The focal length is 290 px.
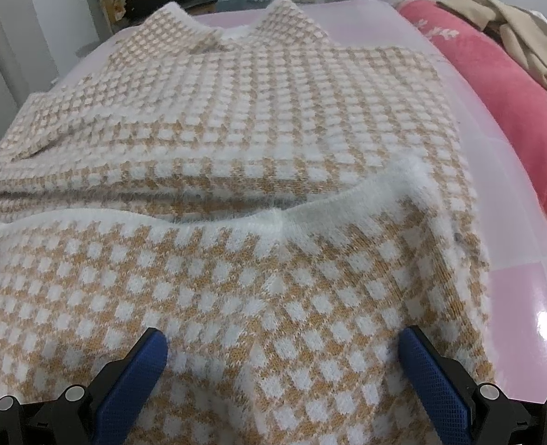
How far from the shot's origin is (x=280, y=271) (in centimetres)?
11.0

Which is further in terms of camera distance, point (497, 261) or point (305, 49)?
point (305, 49)

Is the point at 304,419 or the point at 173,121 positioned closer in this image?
the point at 304,419

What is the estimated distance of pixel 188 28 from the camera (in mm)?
275

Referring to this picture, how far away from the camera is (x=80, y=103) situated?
196 millimetres

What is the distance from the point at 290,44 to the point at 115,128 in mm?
165

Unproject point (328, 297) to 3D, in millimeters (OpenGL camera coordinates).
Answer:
(21, -28, -105)

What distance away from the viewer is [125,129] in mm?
148

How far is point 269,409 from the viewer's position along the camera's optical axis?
0.277ft

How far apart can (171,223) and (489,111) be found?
279 millimetres

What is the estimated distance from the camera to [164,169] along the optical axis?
4.73 inches

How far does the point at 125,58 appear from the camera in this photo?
0.264 m

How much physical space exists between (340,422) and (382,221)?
7.7cm

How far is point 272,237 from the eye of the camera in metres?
0.114

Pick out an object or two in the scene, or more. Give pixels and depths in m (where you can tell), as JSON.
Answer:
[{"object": "collar", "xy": [236, 34]}, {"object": "sweater", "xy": [230, 133], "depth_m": 0.151}]

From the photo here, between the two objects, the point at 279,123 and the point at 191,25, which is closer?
the point at 279,123

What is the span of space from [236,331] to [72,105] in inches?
9.64

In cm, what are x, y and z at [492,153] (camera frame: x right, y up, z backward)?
(15.4, 5.5, -15.7)
